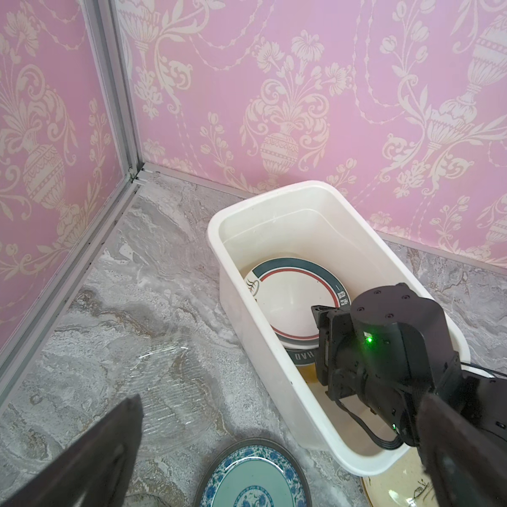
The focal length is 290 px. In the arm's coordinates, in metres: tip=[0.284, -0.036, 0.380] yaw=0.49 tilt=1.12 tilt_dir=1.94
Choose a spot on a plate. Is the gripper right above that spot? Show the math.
Plate: pixel (254, 476)
Where the gripper would land: (208, 462)
Error right in the image ~ 0.061 m
Error up in the image ~ -0.015 m
Image right, in the arm's axes = (cos(yaw), sin(yaw)) = (cos(0.49), sin(0.49)) = (0.882, 0.471)
Image up, in the arm's axes = (-sin(yaw), cos(yaw)) = (-0.471, 0.882)
Move = error right * image right + error up * image up = 0.061 * (0.882, 0.471) + (-0.015) * (-0.471, 0.882) = (0.061, 0.016) m
Target = tip + move = (0.284, -0.036) + (0.061, 0.016) = (0.345, -0.020) m
Distance to move = sqrt(0.061**2 + 0.016**2) = 0.063 m
Lined up (within 0.02 m)? 0.063 >= 0.02, so no
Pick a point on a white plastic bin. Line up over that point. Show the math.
White plastic bin: pixel (301, 220)
Where the gripper would land: (208, 462)
Error right in the image ~ 0.108 m
Error up in the image ~ 0.324 m
Image right, in the arm's axes = (cos(yaw), sin(yaw)) = (cos(0.49), sin(0.49)) = (0.882, 0.471)
Image up, in the arm's axes = (-sin(yaw), cos(yaw)) = (-0.471, 0.882)
Move = error right * image right + error up * image up = 0.108 * (0.882, 0.471) + 0.324 * (-0.471, 0.882) = (-0.057, 0.337) m
Target = tip + move = (0.284, -0.036) + (-0.057, 0.337) = (0.227, 0.301) m
Distance to move = sqrt((-0.057)**2 + 0.337**2) = 0.342 m
Lined up before the move (within 0.02 m)? 0.342 >= 0.02, so no
